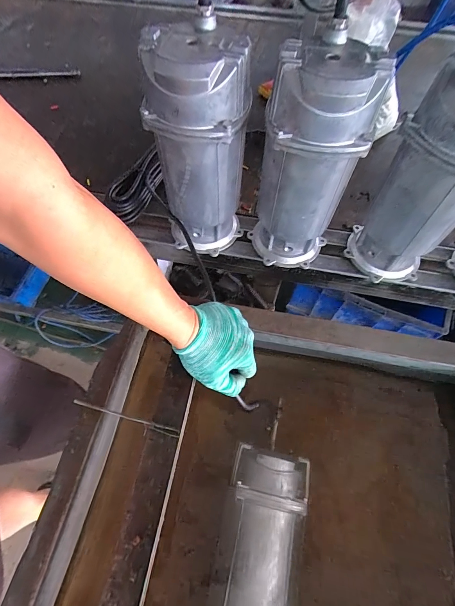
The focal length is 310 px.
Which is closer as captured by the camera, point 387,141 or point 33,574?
point 33,574

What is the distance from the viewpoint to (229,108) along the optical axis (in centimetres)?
35.3

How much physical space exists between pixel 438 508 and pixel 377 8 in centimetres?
84.4

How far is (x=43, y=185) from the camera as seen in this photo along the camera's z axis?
0.203 meters

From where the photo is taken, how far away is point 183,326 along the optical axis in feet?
1.212

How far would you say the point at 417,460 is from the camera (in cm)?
47.2

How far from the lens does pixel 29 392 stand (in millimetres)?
588

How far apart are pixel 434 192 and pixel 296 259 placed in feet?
0.720

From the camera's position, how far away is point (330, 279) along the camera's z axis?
577 mm

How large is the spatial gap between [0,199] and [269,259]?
0.420m

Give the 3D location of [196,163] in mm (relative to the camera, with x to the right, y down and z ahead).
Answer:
(-40, -180, 402)

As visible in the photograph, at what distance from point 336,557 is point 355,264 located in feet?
1.447

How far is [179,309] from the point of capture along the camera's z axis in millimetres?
365

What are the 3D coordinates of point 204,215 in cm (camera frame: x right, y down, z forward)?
(-3.5, -13.2, 47.2)

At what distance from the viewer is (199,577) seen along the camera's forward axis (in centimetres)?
42.1

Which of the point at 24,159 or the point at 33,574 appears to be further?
the point at 33,574

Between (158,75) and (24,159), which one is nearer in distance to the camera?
(24,159)

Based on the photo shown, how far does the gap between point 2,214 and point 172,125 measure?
0.230 metres

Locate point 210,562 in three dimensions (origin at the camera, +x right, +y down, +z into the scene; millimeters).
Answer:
(-23, 358, 430)

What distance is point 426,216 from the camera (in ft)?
1.349

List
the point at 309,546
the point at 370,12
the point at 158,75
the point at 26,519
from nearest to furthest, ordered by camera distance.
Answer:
1. the point at 158,75
2. the point at 309,546
3. the point at 370,12
4. the point at 26,519

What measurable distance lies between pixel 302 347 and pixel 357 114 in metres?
0.333

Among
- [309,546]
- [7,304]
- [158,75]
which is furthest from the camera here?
[7,304]
